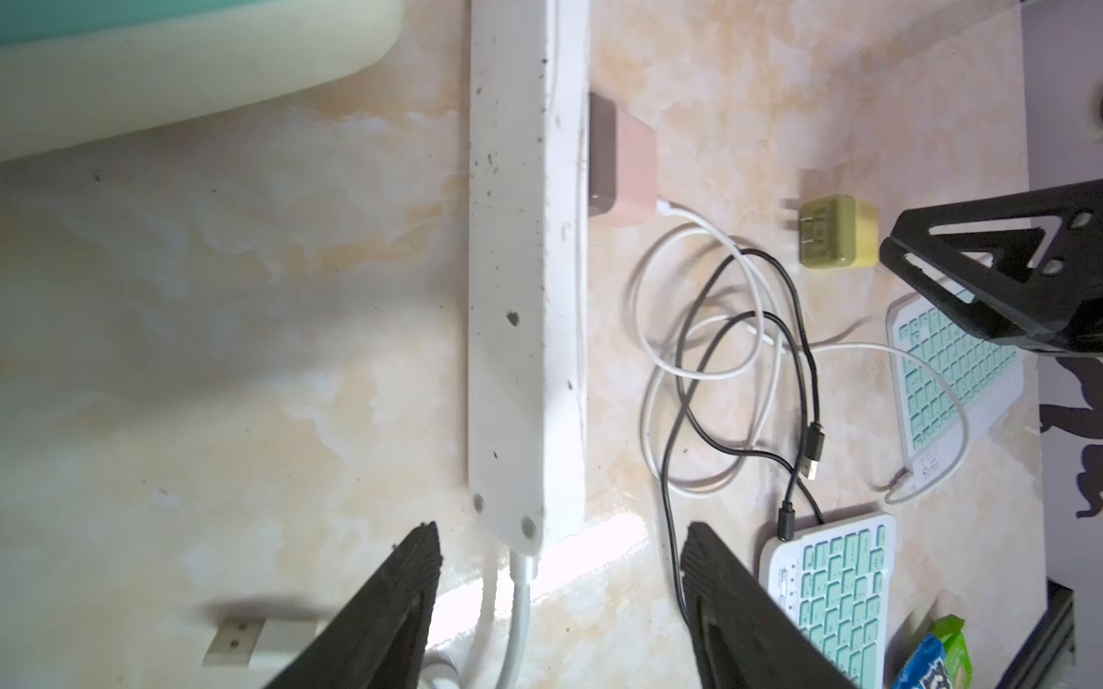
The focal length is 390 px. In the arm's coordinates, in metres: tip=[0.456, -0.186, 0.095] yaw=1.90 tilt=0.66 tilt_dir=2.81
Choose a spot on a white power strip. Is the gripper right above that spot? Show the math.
White power strip: pixel (530, 39)
Where the gripper would land: (499, 485)
Error right in the picture ~ 0.006 m
Error up in the picture ~ 0.145 m
Picture right, in the arm's axes = (cos(yaw), sin(yaw)) = (cos(1.90), sin(1.90)) = (-0.323, 0.946)
Picture up, in the arm's axes = (-sin(yaw), cos(yaw)) = (-0.946, -0.323)
Move = error right * picture right + error up * picture up = 0.006 * (-0.323, 0.946) + 0.145 * (-0.946, -0.323) = (-0.139, -0.041) m
Goal = tip + move = (0.456, -0.186) + (-0.139, -0.041) = (0.317, -0.227) m
Distance to move = sqrt((-0.139)**2 + (-0.041)**2) = 0.145 m
Lined up (within 0.02 m)? 0.145 >= 0.02, so no
